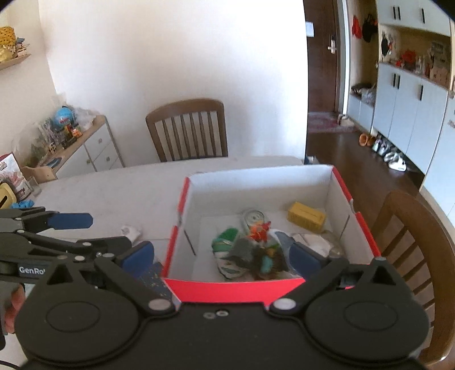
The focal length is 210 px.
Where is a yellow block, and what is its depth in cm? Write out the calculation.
Pixel: (310, 219)
Opposite edges: (302, 227), (310, 207)
Apparent span = √((310 - 302)² + (227 - 207)²) = 22 px
Physical span ≈ 4.1 cm
Distance from the camera = focal length · physical span / apparent span = 210 · 4.1 / 22 = 39.1 cm
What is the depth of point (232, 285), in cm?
22.3
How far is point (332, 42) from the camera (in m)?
1.964
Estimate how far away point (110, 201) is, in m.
0.538
